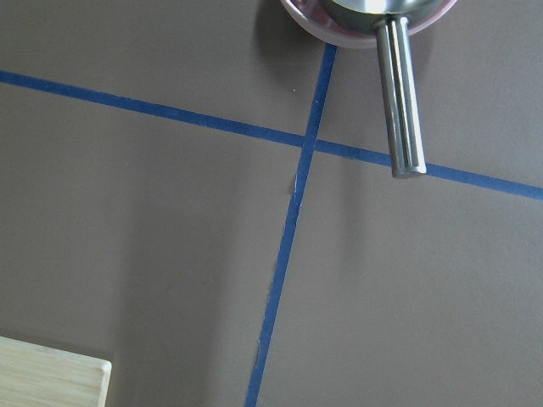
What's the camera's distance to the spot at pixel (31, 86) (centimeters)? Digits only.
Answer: 34.2
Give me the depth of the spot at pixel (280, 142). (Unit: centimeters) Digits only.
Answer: 33.9
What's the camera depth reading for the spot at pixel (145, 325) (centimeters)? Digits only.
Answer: 34.6
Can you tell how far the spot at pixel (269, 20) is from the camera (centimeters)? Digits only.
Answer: 33.5
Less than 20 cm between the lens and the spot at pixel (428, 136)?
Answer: Nope
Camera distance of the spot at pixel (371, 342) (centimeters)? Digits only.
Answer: 34.3
